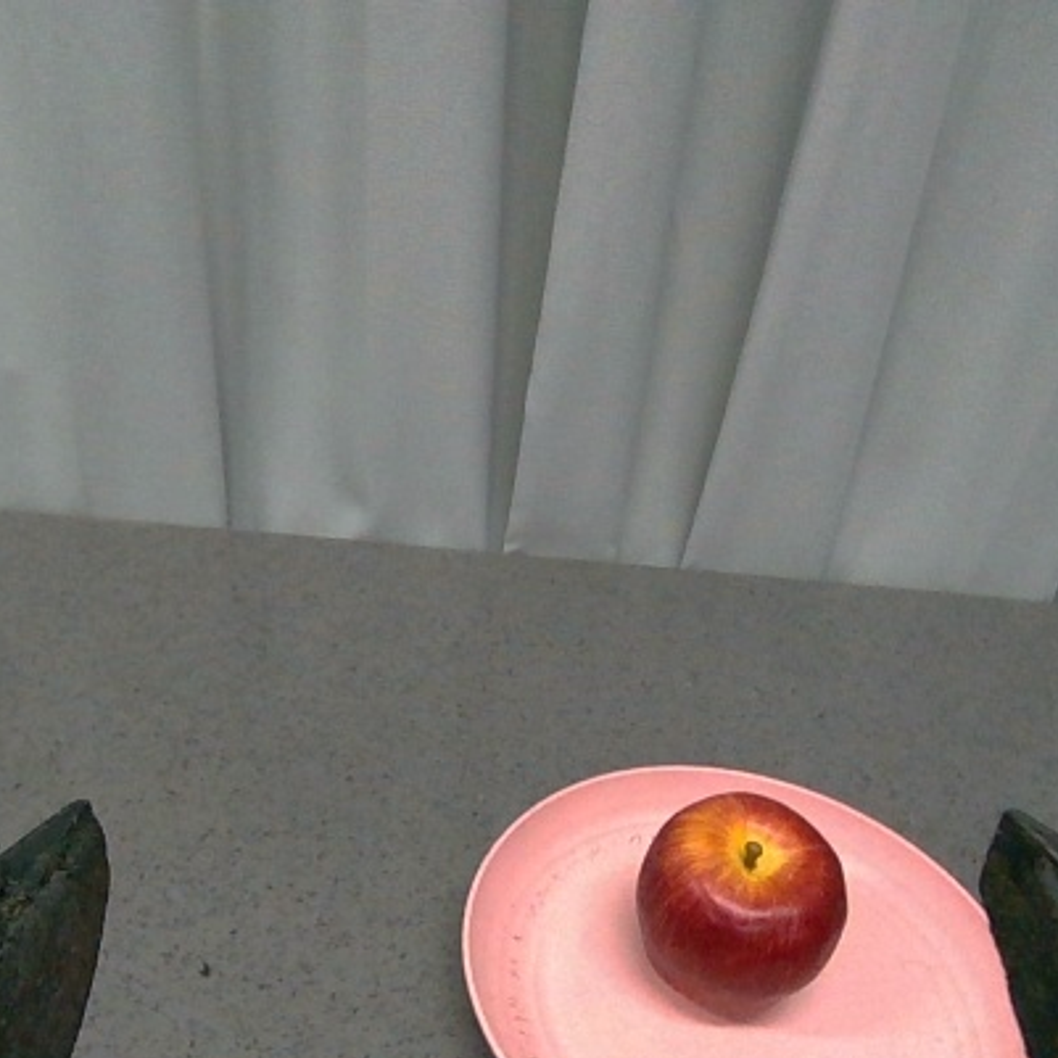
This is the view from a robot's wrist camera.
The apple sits 15.5 in from the camera.
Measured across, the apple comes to 3.3 in.
